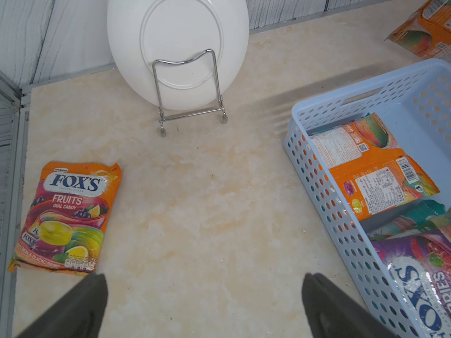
To reach the orange candy bag located at column 59, row 243, which way would the white plate located at column 176, row 0 need to slide across the image, right or left? left
Hey, quick question: would the orange candy bag located at column 59, row 243 be too wide for the gripper if the fingers open to 9 cm? (yes/no) yes
The orange candy bag located at column 59, row 243 doesn't move. Which direction in the frame, up or down, does the white plate located at column 176, row 0 have to travel to reach it? down
